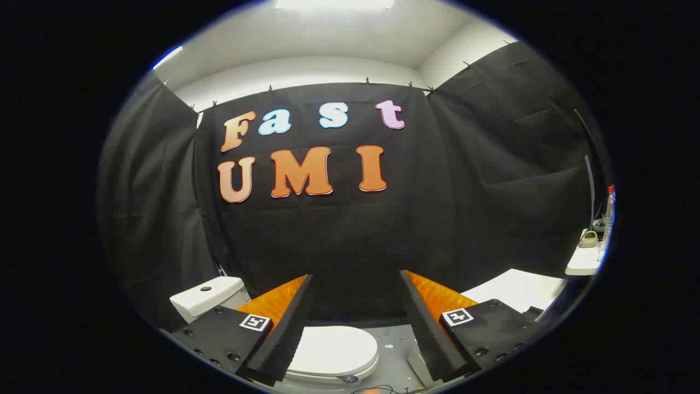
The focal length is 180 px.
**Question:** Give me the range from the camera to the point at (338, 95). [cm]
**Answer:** 110.9 cm

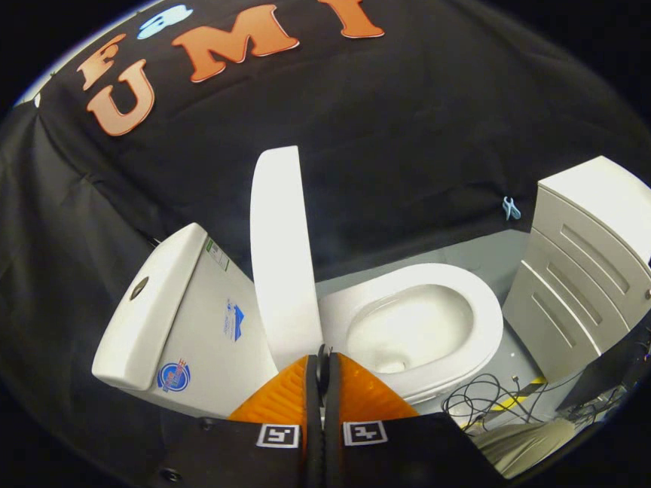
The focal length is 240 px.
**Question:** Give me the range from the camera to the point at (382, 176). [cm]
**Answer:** 100.7 cm

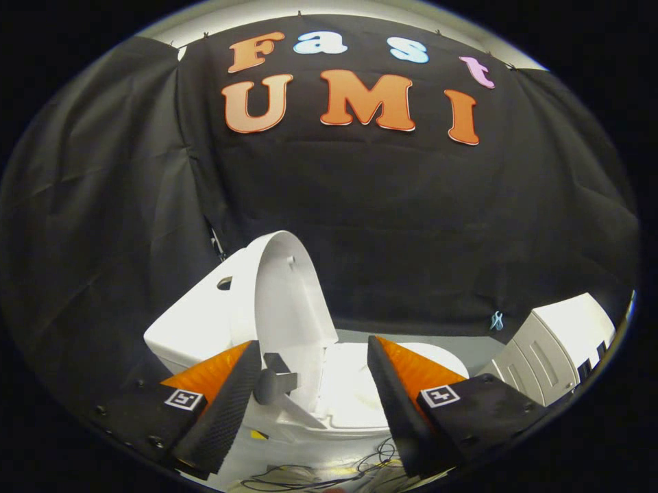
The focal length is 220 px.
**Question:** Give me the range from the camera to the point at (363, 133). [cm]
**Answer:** 80.6 cm

